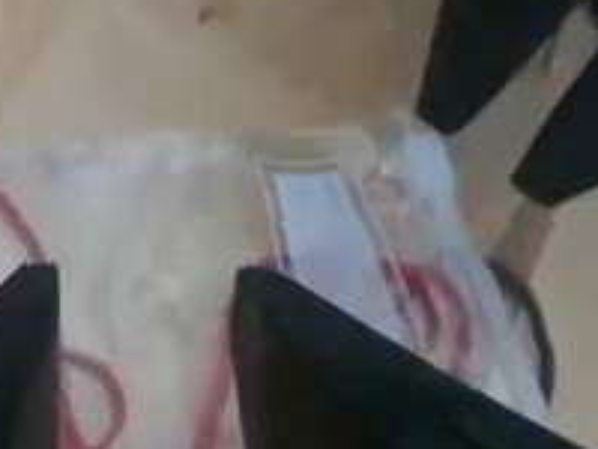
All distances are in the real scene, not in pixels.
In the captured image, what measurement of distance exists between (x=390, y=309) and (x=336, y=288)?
1.4 centimetres

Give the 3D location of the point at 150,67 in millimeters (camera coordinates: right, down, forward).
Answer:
(-36, -39, 238)

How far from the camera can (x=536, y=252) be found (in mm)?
265

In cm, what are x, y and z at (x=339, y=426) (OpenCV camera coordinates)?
(0.3, 1.5, 7.8)

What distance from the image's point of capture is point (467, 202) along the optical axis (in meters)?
0.262

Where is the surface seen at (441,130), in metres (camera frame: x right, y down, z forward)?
(0.033, -0.023, 0.250)

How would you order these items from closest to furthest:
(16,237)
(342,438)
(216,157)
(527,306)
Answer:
(342,438) → (16,237) → (216,157) → (527,306)

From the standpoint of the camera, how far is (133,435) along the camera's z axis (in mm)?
211

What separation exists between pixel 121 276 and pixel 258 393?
13.0 centimetres

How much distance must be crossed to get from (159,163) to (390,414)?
0.539 feet

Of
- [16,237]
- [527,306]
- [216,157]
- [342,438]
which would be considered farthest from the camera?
[527,306]

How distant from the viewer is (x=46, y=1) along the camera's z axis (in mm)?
232

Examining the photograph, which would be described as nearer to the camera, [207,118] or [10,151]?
[10,151]

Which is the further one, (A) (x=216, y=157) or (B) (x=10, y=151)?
(A) (x=216, y=157)

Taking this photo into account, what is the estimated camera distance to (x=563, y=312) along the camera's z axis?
0.863 feet

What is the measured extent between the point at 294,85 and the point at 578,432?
0.106 m

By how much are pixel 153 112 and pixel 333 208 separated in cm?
5.0

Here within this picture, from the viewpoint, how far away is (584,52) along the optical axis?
293 millimetres

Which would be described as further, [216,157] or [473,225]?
[473,225]

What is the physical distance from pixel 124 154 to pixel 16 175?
0.027 m

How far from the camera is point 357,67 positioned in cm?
26.2

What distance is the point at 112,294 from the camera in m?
0.218

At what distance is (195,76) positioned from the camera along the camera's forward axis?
0.243 metres
